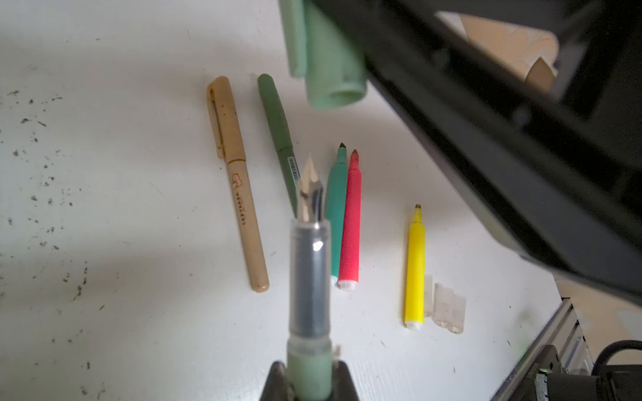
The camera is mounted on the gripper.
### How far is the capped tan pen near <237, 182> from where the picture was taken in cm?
18.4 cm

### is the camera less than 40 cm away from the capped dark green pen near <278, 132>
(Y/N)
Y

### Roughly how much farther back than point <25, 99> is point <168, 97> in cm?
4.6 cm

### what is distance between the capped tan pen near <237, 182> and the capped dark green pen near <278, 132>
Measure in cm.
5.6 cm

